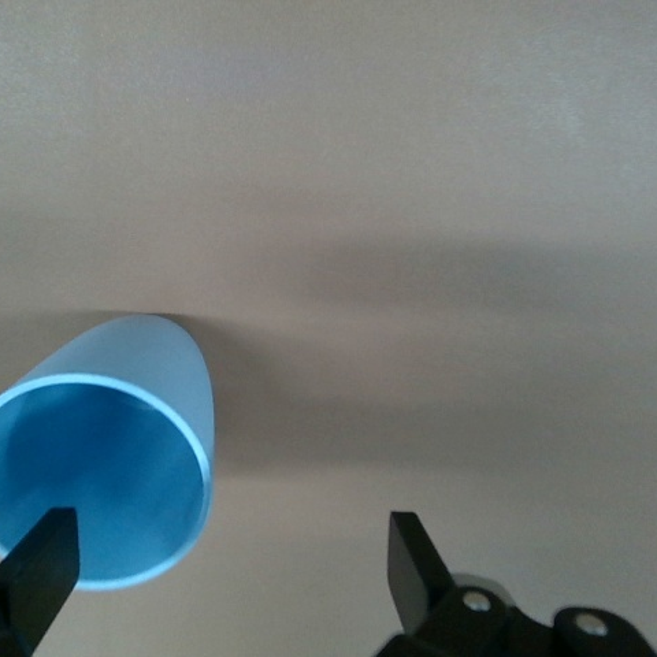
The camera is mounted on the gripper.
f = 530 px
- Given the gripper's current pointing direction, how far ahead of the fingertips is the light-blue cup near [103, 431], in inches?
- around 3 inches
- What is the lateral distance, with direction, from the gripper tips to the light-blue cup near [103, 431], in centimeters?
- left 7 centimeters
